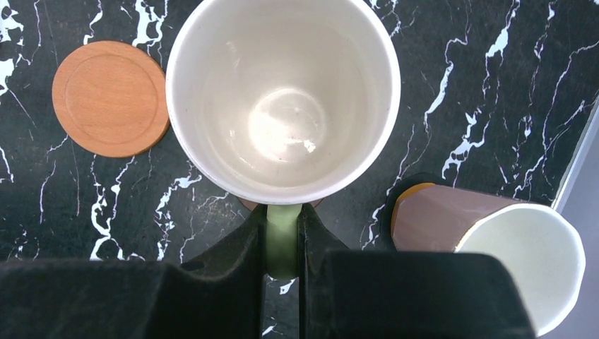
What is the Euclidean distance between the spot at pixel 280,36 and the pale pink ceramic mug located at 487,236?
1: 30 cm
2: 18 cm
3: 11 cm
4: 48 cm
2

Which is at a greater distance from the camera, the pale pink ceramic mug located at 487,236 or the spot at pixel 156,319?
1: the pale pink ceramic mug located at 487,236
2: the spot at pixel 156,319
1

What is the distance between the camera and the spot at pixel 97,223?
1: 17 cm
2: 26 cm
2

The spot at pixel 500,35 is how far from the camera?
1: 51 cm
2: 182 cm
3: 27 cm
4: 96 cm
3

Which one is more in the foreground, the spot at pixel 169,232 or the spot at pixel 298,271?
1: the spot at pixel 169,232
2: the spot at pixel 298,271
2

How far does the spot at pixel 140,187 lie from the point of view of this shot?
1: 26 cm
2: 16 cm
1

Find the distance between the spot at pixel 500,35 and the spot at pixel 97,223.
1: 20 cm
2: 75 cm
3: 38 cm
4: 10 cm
3

